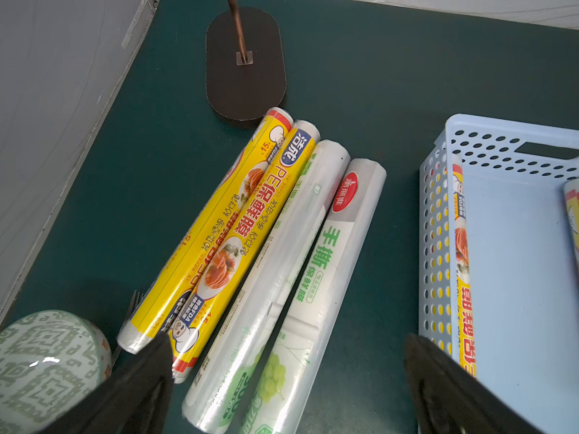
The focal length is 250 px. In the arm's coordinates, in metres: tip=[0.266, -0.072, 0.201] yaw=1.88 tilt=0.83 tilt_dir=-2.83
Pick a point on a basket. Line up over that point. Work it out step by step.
Basket: pixel (520, 158)
Where the gripper would land: (293, 326)
Offset right in the picture ≈ 0.275 m
Offset up in the picture ≈ 0.173 m
Picture right, in the arm's axes = (cos(yaw), sin(yaw)) = (cos(1.88), sin(1.88)) = (-0.304, 0.953)
Picture up, in the arm's axes = (-sin(yaw), cos(yaw)) = (-0.953, -0.304)
Move = offset right × picture right + offset up × picture up = 0.275 × (-0.304, 0.953) + 0.173 × (-0.953, -0.304) = (-0.248, 0.209) m
Target = tip + move = (0.266, -0.072) + (-0.248, 0.209) = (0.018, 0.137) m
Length of the move = √((-0.248)² + 0.209²) = 0.324 m
Lined up to begin with (within 0.02 m)? 0.324 ≥ 0.02, so no
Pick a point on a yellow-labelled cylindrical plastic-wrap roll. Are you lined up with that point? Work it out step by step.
Yellow-labelled cylindrical plastic-wrap roll: pixel (195, 323)
Where the gripper would land: (293, 326)
Offset right in the picture ≈ -0.098 m
Offset up in the picture ≈ 0.003 m
Picture right, in the arm's axes = (cos(yaw), sin(yaw)) = (cos(1.88), sin(1.88)) = (-0.304, 0.953)
Picture up, in the arm's axes = (-sin(yaw), cos(yaw)) = (-0.953, -0.304)
Move = offset right × picture right + offset up × picture up = -0.098 × (-0.304, 0.953) + 0.003 × (-0.953, -0.304) = (0.027, -0.094) m
Target = tip + move = (0.266, -0.072) + (0.027, -0.094) = (0.293, -0.166) m
Length of the move = √(0.027² + (-0.094)²) = 0.098 m
Lined up (within 0.02 m)? 0.098 ≥ 0.02, so no
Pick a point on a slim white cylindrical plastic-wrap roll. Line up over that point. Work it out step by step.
Slim white cylindrical plastic-wrap roll: pixel (224, 375)
Where the gripper would land: (293, 326)
Offset right in the picture ≈ -0.063 m
Offset up in the picture ≈ -0.037 m
Picture right, in the arm's axes = (cos(yaw), sin(yaw)) = (cos(1.88), sin(1.88)) = (-0.304, 0.953)
Picture up, in the arm's axes = (-sin(yaw), cos(yaw)) = (-0.953, -0.304)
Move = offset right × picture right + offset up × picture up = -0.063 × (-0.304, 0.953) + (-0.037) × (-0.953, -0.304) = (0.054, -0.049) m
Target = tip + move = (0.266, -0.072) + (0.054, -0.049) = (0.320, -0.121) m
Length of the move = √(0.054² + (-0.049)²) = 0.073 m
Lined up to begin with (within 0.02 m)? 0.073 ≥ 0.02, so no
